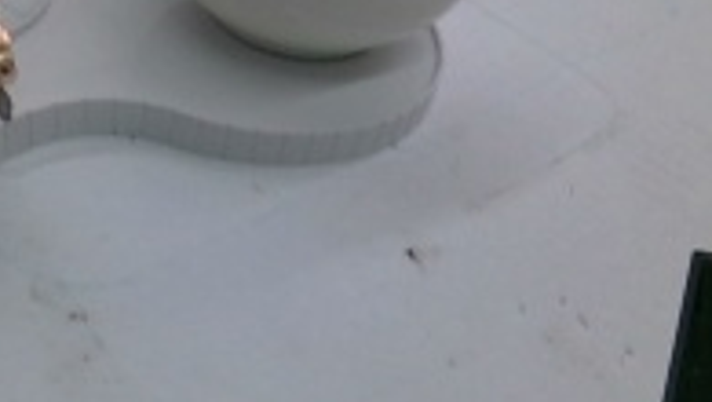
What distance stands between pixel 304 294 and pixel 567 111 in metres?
0.176

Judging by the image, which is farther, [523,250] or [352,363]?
[523,250]

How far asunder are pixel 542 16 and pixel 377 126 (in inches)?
6.63

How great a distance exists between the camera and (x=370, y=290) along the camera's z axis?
258 mm

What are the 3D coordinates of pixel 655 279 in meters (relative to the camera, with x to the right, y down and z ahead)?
(0.103, 0.028, 0.301)

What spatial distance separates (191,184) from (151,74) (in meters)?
0.046

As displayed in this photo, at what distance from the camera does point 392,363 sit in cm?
23.8

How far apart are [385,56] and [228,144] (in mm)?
90

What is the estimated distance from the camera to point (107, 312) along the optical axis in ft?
0.726

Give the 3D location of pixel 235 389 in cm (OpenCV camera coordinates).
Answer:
(-3.3, 5.2, 21.5)

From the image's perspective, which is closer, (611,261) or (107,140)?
(107,140)

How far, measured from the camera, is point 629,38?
0.442 metres

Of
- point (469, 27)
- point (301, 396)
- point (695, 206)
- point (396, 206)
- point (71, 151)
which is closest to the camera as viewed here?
point (301, 396)

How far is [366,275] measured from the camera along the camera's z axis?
26.2 centimetres

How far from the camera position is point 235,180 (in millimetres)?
278

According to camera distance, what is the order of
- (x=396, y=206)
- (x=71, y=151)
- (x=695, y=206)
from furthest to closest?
1. (x=695, y=206)
2. (x=396, y=206)
3. (x=71, y=151)

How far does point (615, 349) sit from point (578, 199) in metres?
0.073

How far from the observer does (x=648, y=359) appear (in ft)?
0.886

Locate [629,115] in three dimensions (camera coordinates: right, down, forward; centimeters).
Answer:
(11.9, -3.8, 38.3)

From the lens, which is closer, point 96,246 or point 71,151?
point 96,246

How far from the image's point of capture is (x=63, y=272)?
0.743ft

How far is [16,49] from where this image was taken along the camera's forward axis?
0.275 metres

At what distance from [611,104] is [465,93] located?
0.072m
